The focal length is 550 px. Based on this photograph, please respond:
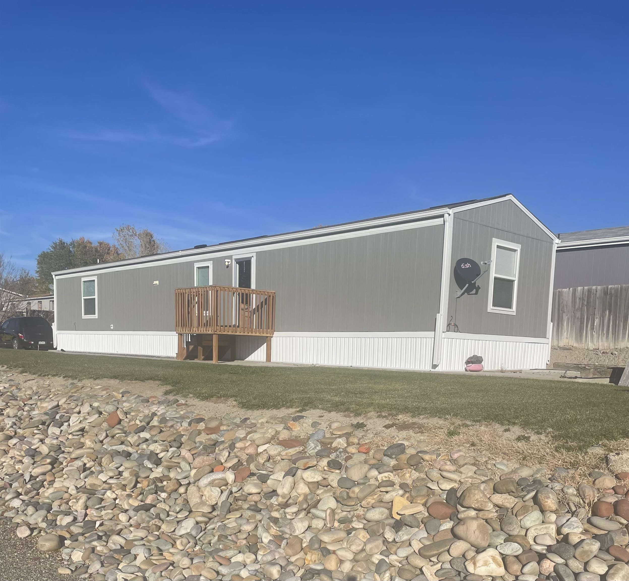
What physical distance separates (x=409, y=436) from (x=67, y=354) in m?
11.7

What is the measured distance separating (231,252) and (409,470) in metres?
9.81

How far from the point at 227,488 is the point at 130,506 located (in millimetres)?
911

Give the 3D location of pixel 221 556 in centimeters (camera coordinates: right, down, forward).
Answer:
(-64, 183, 379)

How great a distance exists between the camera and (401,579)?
327cm

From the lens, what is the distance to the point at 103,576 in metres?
3.85

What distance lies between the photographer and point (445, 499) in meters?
3.71

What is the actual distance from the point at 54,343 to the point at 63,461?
14.1m

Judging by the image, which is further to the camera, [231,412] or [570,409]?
[231,412]

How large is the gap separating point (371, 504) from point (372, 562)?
0.49 metres

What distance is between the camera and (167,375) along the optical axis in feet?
27.5

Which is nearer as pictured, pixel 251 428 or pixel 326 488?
pixel 326 488

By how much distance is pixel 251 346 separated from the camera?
42.2ft

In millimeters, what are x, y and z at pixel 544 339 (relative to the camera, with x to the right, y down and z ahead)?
(4908, 1047, 11750)

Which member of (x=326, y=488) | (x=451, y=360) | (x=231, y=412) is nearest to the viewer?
(x=326, y=488)

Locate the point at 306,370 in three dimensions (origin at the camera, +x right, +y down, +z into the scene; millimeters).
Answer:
(-125, 1324, 9102)

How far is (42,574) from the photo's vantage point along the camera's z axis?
12.9ft

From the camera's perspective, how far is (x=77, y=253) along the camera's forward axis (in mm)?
45281

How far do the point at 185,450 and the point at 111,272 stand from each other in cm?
1225

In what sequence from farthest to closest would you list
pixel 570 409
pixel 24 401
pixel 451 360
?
pixel 451 360 > pixel 24 401 > pixel 570 409

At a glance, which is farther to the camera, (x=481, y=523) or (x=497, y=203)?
(x=497, y=203)

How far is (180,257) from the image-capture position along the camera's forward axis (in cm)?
1435

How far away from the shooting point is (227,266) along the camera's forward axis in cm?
1316
